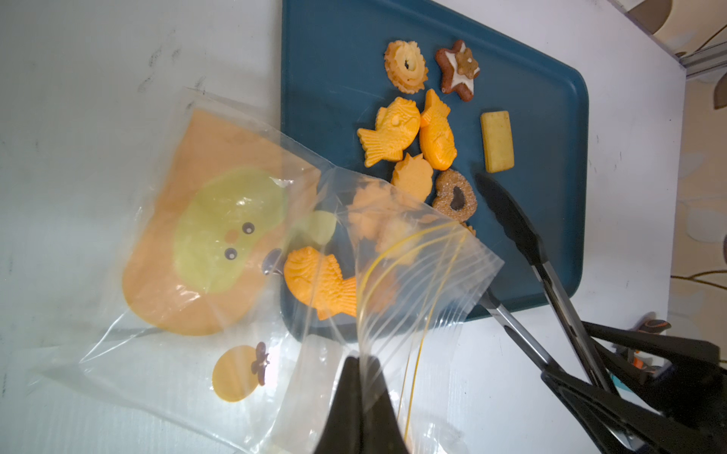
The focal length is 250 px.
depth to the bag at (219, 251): 15.6 cm
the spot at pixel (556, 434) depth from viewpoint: 33.9 cm
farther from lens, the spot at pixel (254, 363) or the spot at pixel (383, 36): the spot at pixel (383, 36)
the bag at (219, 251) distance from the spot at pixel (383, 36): 20.0 cm
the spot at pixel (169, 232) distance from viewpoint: 14.7 cm
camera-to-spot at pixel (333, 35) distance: 19.3 cm
